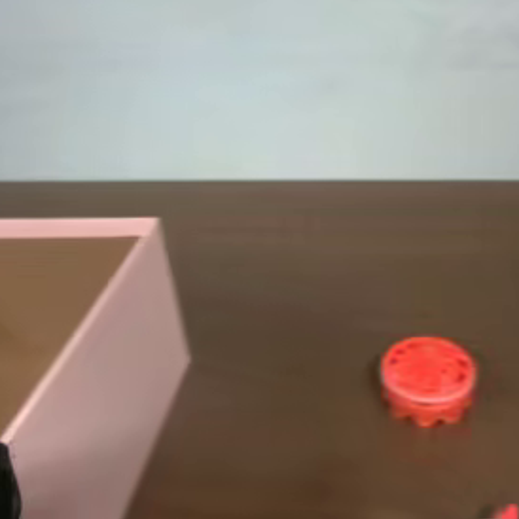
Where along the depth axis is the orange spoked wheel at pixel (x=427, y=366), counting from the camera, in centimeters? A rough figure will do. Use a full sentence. The orange spoked wheel at pixel (x=427, y=366) is at a depth of 35 cm.
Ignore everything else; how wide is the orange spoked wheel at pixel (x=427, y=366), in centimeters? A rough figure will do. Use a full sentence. Edge to edge, the orange spoked wheel at pixel (x=427, y=366) spans 5 cm.
